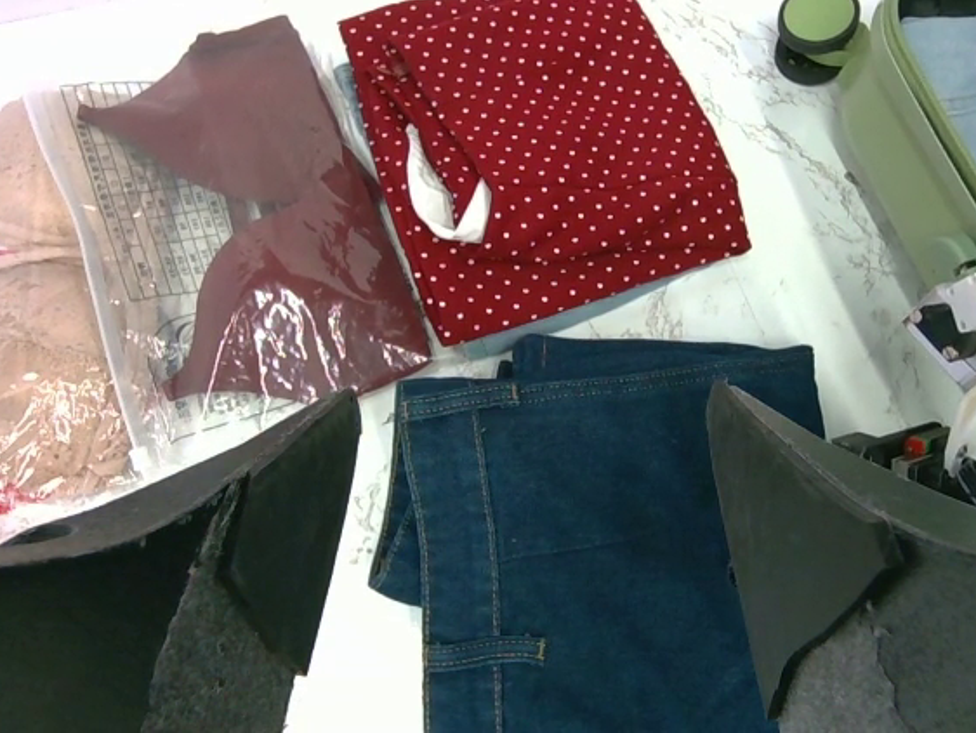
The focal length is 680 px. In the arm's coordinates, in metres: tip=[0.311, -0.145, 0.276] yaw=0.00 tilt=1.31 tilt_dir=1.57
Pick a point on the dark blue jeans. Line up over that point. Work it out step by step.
Dark blue jeans: pixel (554, 541)
Spot straight below the gripper: (530, 537)
Gap right in the image ≈ 0.013 m
Gap up in the image ≈ -0.002 m
Image right, in the arm's axes = (cos(yaw), sin(yaw)) = (cos(0.00), sin(0.00)) = (1.000, 0.000)
Image up, in the arm's axes = (-sin(yaw), cos(yaw)) = (0.000, 1.000)
Move = gap right · image right + gap up · image up = 0.013 · (1.000, 0.000) + (-0.002) · (0.000, 1.000) = (0.013, -0.002) m
New position = tip + move = (0.311, -0.145) + (0.013, -0.002) = (0.324, -0.147) m
Distance to move = √(0.013² + (-0.002)²) = 0.013 m
Lined up to begin with (within 0.02 m)? 0.013 < 0.02, so yes
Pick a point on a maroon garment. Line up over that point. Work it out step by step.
Maroon garment: pixel (308, 315)
Spot straight below the gripper: (530, 537)
Gap right in the image ≈ -0.134 m
Gap up in the image ≈ 0.127 m
Image right, in the arm's axes = (cos(yaw), sin(yaw)) = (cos(0.00), sin(0.00)) = (1.000, 0.000)
Image up, in the arm's axes = (-sin(yaw), cos(yaw)) = (0.000, 1.000)
Move = gap right · image right + gap up · image up = -0.134 · (1.000, 0.000) + 0.127 · (0.000, 1.000) = (-0.134, 0.127) m
New position = tip + move = (0.311, -0.145) + (-0.134, 0.127) = (0.177, -0.018) m
Distance to move = √((-0.134)² + 0.127²) = 0.185 m
Lined up to begin with (within 0.02 m)? 0.185 ≥ 0.02, so no
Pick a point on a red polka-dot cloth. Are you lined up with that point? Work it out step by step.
Red polka-dot cloth: pixel (547, 94)
Spot straight below the gripper: (530, 537)
Gap right in the image ≈ 0.010 m
Gap up in the image ≈ 0.272 m
Image right, in the arm's axes = (cos(yaw), sin(yaw)) = (cos(0.00), sin(0.00)) = (1.000, 0.000)
Image up, in the arm's axes = (-sin(yaw), cos(yaw)) = (0.000, 1.000)
Move = gap right · image right + gap up · image up = 0.010 · (1.000, 0.000) + 0.272 · (0.000, 1.000) = (0.010, 0.272) m
New position = tip + move = (0.311, -0.145) + (0.010, 0.272) = (0.321, 0.127) m
Distance to move = √(0.010² + 0.272²) = 0.272 m
Lined up (within 0.02 m)? 0.272 ≥ 0.02, so no
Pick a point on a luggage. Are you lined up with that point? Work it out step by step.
Luggage: pixel (902, 146)
Spot straight below the gripper: (530, 537)
Gap right in the image ≈ 0.220 m
Gap up in the image ≈ 0.215 m
Image right, in the arm's axes = (cos(yaw), sin(yaw)) = (cos(0.00), sin(0.00)) = (1.000, 0.000)
Image up, in the arm's axes = (-sin(yaw), cos(yaw)) = (0.000, 1.000)
Move = gap right · image right + gap up · image up = 0.220 · (1.000, 0.000) + 0.215 · (0.000, 1.000) = (0.220, 0.215) m
New position = tip + move = (0.311, -0.145) + (0.220, 0.215) = (0.531, 0.070) m
Distance to move = √(0.220² + 0.215²) = 0.308 m
Lined up (within 0.02 m)? 0.308 ≥ 0.02, so no
